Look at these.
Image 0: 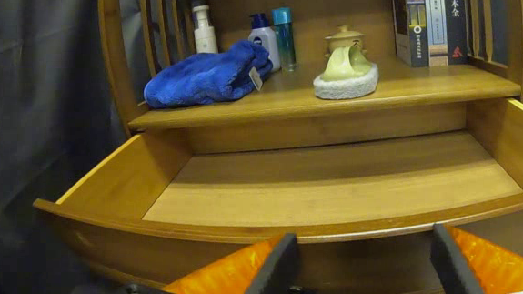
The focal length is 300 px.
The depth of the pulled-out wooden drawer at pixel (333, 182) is 403 millimetres.
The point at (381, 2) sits 564 millimetres from the camera.
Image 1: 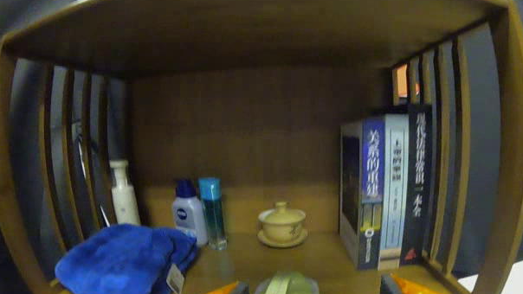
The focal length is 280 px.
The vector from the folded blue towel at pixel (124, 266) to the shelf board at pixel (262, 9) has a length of 392 millimetres.
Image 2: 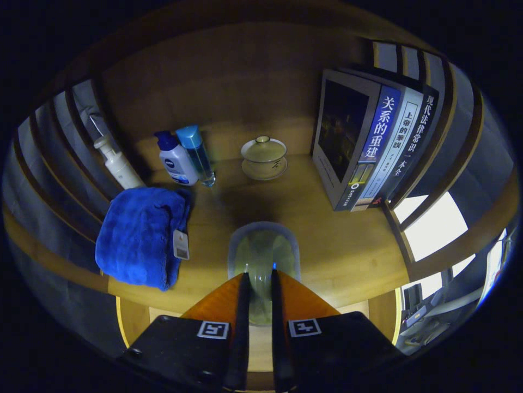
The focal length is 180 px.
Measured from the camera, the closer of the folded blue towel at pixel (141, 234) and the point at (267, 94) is the folded blue towel at pixel (141, 234).
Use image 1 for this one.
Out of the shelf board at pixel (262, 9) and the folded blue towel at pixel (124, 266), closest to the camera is the shelf board.
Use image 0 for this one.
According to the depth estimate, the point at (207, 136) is 551 millimetres from the camera.
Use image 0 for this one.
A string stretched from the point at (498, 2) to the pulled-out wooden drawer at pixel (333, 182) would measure 849 millimetres.
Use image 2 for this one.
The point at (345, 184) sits 254 millimetres from the camera.
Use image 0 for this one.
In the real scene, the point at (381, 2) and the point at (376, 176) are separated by 474 millimetres, point to point.
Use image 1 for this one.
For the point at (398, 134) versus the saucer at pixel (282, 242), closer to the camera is the point at (398, 134).
